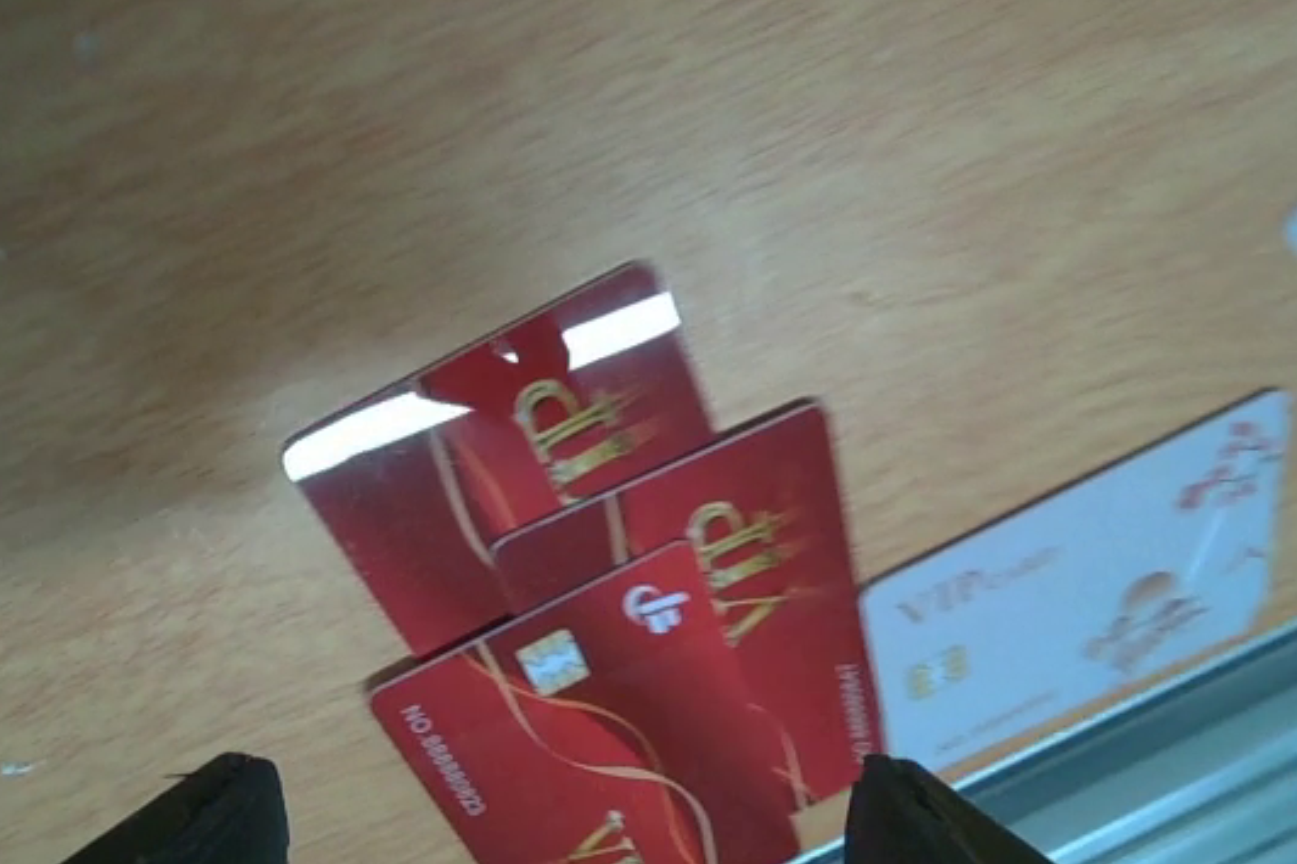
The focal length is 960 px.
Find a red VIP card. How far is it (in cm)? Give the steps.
Location: (585, 741)
Endpoints: (461, 836), (745, 698)
Span in the image = sqrt((745 - 461)^2 + (836 - 698)^2) = 316 px
Physical span ≈ 5.3 cm
Depth = focal length * physical span / span in the image = 960 * 5.3 / 316 = 16.1 cm
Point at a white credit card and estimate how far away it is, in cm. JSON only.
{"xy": [1132, 570], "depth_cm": 17.7}
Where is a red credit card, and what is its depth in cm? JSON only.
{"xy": [753, 497], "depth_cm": 14.3}
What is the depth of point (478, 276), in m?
0.116
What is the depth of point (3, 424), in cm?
10.9
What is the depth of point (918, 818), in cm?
8.1
